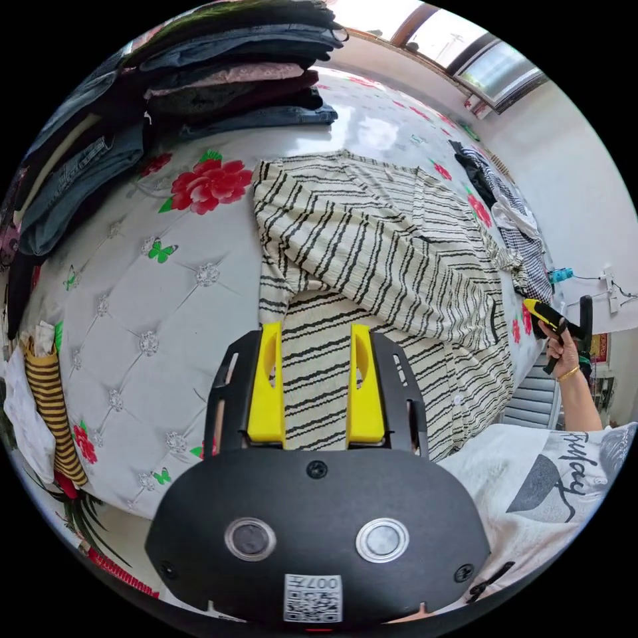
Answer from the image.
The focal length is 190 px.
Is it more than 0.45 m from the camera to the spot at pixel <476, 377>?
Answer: No
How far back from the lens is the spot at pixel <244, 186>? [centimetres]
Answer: 22.3 cm
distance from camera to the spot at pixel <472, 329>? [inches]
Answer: 11.1 in
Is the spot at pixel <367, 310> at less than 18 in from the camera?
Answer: Yes
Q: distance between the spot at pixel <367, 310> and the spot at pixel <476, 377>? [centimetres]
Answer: 27.6 cm
